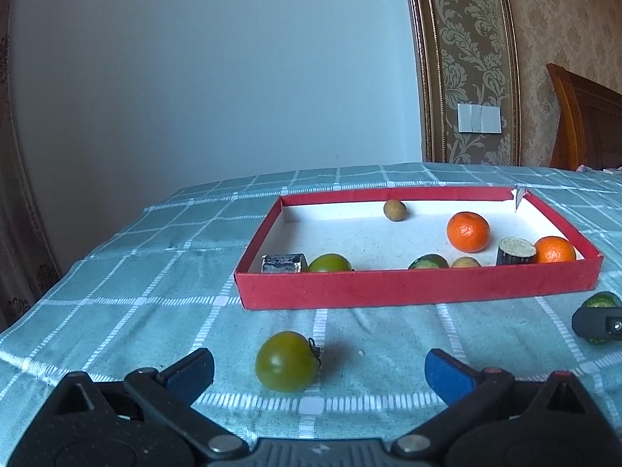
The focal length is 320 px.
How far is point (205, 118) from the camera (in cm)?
76.2
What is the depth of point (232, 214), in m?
0.465
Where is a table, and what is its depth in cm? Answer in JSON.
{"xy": [114, 302], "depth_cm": 27.7}
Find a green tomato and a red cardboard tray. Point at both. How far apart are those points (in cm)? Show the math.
Green tomato: pixel (287, 361), depth ≈ 16.1 cm
Red cardboard tray: pixel (416, 289), depth ≈ 22.1 cm
Difference in the image plane ≈ 9.2 cm
Depth difference = 22.1 - 16.1 = 6.0 cm
Total distance = √(difference in the image plane² + depth difference²) = √(9.2² + 6.0²) = 11.0 cm
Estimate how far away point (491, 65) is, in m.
0.740
